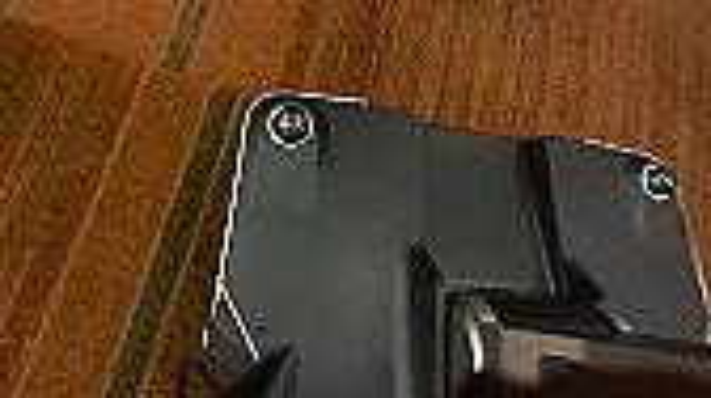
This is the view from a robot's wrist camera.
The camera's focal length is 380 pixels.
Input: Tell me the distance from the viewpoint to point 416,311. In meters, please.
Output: 0.41 m
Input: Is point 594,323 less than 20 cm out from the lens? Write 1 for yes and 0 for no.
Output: 0
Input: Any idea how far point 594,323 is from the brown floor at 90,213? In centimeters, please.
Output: 74 cm
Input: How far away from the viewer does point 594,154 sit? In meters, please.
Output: 0.56 m
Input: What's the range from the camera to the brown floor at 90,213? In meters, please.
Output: 0.65 m
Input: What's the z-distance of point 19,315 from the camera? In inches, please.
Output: 24 in
